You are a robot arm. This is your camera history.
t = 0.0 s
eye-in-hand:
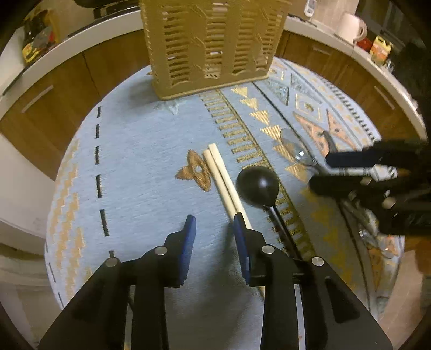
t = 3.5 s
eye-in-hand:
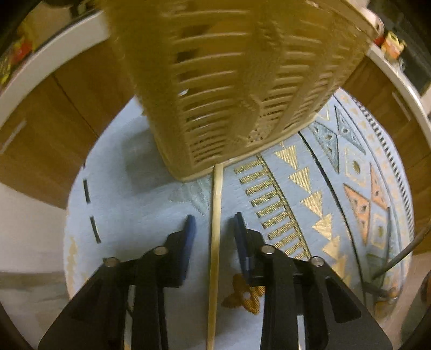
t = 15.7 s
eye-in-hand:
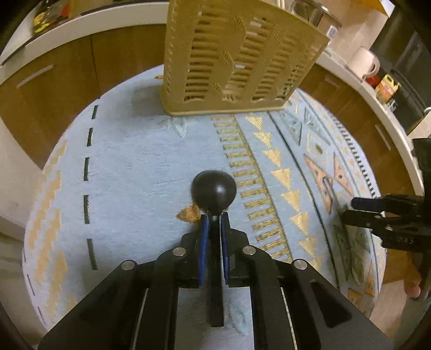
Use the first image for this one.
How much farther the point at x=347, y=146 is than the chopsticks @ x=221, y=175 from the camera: 0.035 m.
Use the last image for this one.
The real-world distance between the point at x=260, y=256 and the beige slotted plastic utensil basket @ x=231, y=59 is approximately 0.159 m.
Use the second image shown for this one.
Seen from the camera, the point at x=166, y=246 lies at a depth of 0.083 m.
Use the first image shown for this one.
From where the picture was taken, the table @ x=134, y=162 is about 0.155 m away.
